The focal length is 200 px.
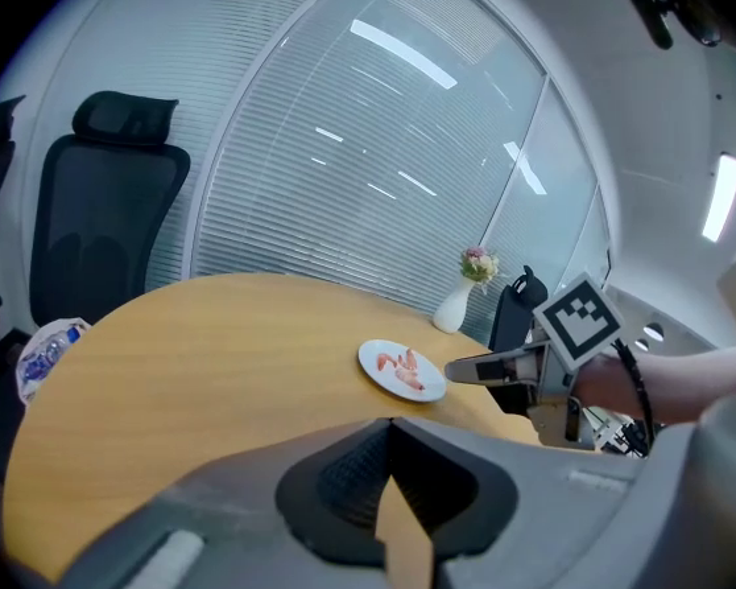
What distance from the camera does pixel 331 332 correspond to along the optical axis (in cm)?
34.4

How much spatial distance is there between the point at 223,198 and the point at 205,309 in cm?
46.6

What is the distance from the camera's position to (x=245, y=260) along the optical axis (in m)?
0.61

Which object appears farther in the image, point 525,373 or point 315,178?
point 315,178

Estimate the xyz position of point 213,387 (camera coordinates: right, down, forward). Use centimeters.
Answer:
(-14.6, 8.3, 14.9)

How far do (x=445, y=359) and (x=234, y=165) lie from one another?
0.80 metres

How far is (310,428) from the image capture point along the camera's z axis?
6.09 inches

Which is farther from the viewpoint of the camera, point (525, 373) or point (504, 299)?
point (504, 299)

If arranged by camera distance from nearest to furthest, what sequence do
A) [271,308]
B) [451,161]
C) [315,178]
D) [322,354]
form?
[322,354], [271,308], [315,178], [451,161]

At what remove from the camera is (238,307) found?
0.30 meters

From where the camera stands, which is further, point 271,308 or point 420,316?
point 420,316

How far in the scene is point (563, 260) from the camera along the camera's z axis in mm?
1142

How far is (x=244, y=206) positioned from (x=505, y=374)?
2.433 feet

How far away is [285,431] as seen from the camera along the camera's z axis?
0.14 meters

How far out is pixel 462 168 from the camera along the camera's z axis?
2.272ft

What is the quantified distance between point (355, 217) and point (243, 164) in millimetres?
393

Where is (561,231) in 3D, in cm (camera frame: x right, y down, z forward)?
(131.9, -47.3, 101.0)

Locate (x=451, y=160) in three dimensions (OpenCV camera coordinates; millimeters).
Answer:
(316, -532, 672)

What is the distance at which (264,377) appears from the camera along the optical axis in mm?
191

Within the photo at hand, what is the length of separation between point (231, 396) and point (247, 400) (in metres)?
0.01

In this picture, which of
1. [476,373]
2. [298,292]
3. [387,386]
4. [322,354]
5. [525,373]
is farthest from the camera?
[298,292]

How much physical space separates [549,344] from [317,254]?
660mm

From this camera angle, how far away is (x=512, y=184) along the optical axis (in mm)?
767
